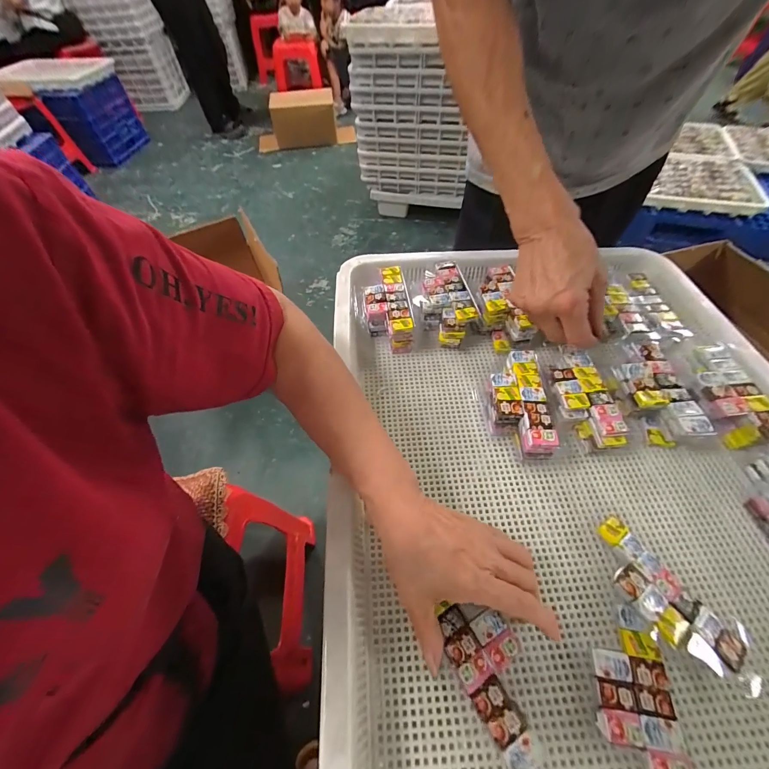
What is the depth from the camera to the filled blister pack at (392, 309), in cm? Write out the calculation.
Edges: (381, 268), (401, 353)
Real size across the line of sight ≈ 11.7 cm
Size in pixels = √((401 − 381)² + (353 − 268)²) = 87 px
Focal length ≈ 340 px
Distance = focal length × real size ÷ size in pixels = 340 × 11.7 ÷ 87 = 45.7 cm
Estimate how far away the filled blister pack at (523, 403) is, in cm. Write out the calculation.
Edges: (511, 350), (540, 456)
Real size across the line of sight ≈ 12.0 cm
Size in pixels = √((540 − 511)² + (456 − 350)²) = 110 px
Distance = focal length × real size ÷ size in pixels = 340 × 12.0 ÷ 110 = 37.1 cm
